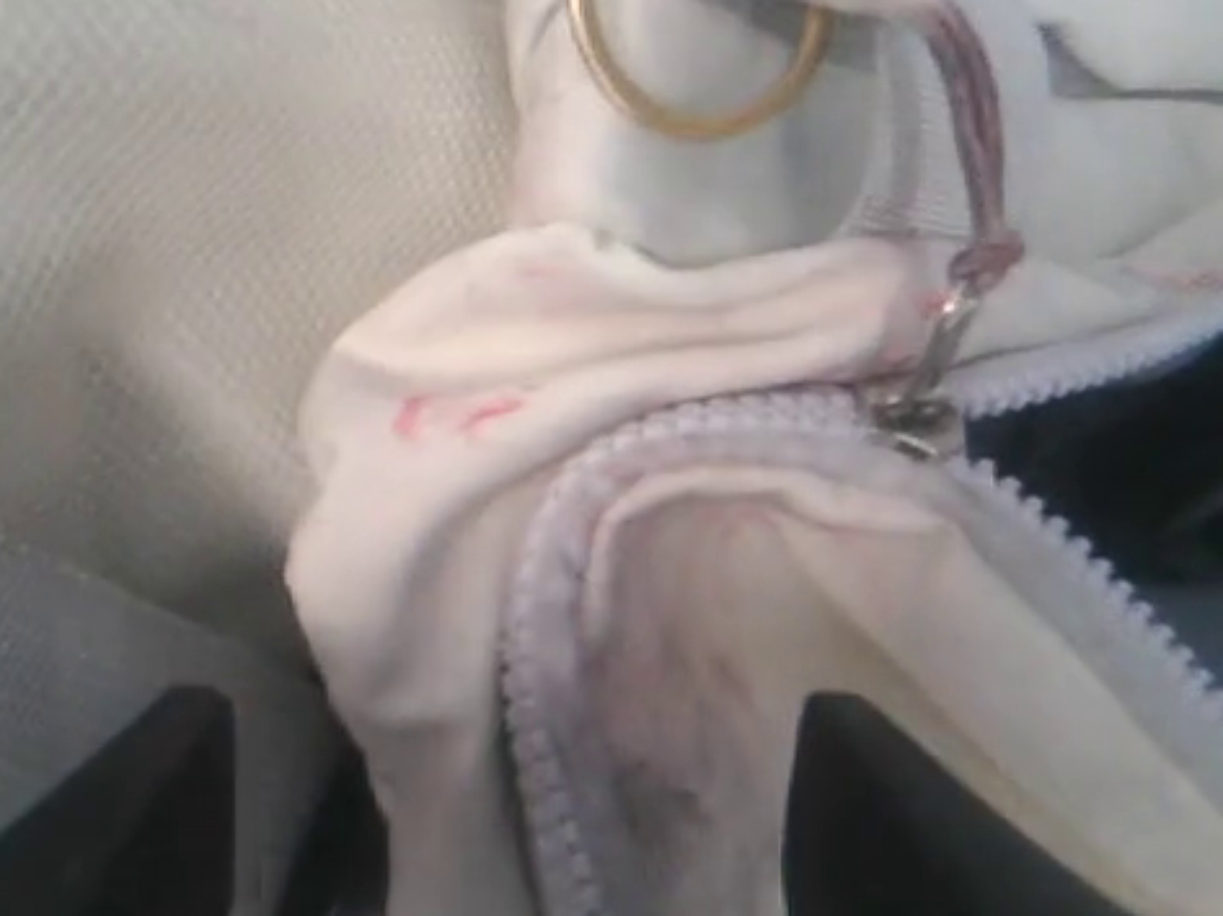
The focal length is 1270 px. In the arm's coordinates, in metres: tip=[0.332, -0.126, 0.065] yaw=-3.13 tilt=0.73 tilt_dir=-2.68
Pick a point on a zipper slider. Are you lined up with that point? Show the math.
Zipper slider: pixel (919, 397)
Where the gripper would land, going straight down: (464, 744)
Offset right in the image ~ 0.042 m
Offset up in the image ~ 0.035 m
Image right, in the arm's axes = (cos(yaw), sin(yaw)) = (cos(-3.13), sin(-3.13)) = (-1.000, -0.012)
Image up, in the arm's axes = (-sin(yaw), cos(yaw)) = (0.012, -1.000)
Move = offset right * image right + offset up * image up = 0.042 * (-1.000, -0.012) + 0.035 * (0.012, -1.000) = (-0.042, -0.036) m
Target = tip + move = (0.332, -0.126) + (-0.042, -0.036) = (0.290, -0.162) m
Length of the move = sqrt((-0.042)**2 + (-0.036)**2) = 0.055 m
Lined up (within 0.02 m)? 0.055 >= 0.02, so no
